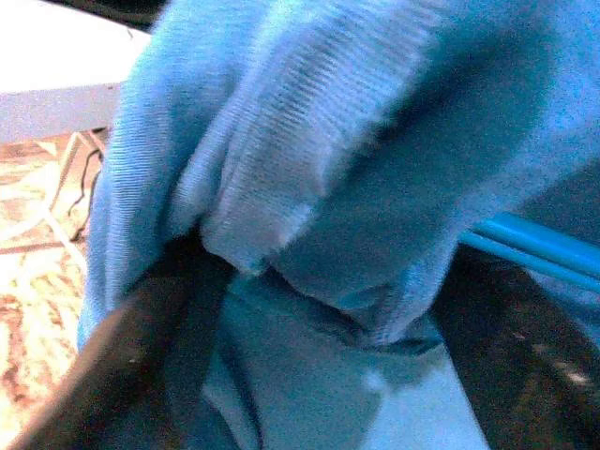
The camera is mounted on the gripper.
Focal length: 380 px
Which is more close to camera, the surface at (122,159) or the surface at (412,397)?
surface at (122,159)
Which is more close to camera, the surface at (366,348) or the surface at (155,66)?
surface at (155,66)
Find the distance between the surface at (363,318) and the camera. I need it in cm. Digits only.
8
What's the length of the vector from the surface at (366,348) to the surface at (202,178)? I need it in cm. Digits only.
6
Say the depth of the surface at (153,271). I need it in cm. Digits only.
7
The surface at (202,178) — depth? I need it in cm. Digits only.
6
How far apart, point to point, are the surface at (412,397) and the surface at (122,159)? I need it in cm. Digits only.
10
